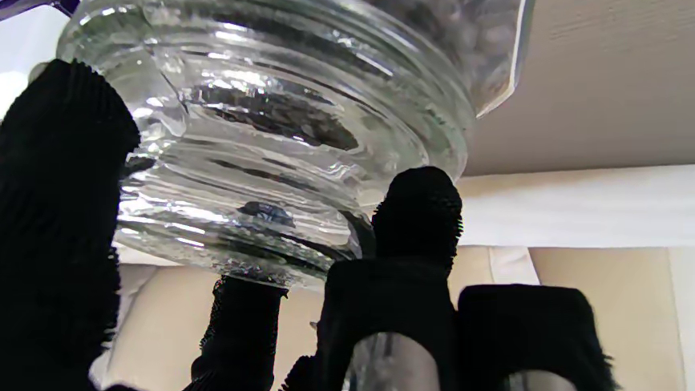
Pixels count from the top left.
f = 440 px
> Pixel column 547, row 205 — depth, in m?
0.365 m
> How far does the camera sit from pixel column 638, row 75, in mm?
274 mm
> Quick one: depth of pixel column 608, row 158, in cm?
36.4 cm
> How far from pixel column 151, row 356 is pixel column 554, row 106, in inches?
23.2 in
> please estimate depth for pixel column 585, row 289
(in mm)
339 mm
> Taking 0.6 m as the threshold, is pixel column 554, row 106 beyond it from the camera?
no
